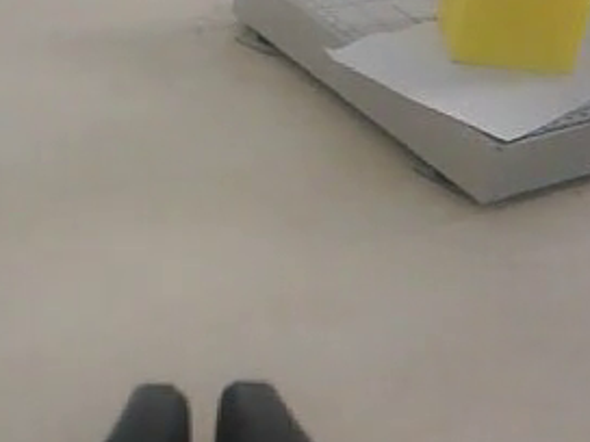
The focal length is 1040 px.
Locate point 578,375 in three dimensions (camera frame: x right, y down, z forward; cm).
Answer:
(10.8, 6.0, 41.4)

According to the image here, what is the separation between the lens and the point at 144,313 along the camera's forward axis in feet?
1.32

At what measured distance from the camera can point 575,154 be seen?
0.52m

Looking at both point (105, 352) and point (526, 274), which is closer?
point (105, 352)

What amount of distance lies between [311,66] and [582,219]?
0.17 m

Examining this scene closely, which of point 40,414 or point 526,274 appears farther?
point 526,274

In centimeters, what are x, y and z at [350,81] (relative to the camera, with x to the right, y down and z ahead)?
(2.8, -7.1, 53.5)

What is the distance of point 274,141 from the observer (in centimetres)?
52.5

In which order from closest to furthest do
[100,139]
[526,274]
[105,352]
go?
1. [105,352]
2. [526,274]
3. [100,139]

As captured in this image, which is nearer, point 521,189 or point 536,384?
point 536,384

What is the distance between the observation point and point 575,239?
0.49 meters

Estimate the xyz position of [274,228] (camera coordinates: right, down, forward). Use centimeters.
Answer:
(-0.9, 0.3, 46.3)

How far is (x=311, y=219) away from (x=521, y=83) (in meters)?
0.14

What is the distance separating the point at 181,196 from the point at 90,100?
94 millimetres

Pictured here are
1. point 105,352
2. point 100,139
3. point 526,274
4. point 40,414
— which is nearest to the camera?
point 40,414

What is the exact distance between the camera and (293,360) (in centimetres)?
39.5

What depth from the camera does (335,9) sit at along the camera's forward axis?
583 millimetres

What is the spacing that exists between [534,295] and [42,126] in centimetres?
24.3

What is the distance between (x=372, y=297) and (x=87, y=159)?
0.15 m

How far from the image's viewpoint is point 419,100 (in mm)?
503

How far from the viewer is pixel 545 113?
0.51 m

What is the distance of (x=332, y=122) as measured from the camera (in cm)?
55.0

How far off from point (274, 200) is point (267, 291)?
0.07 metres
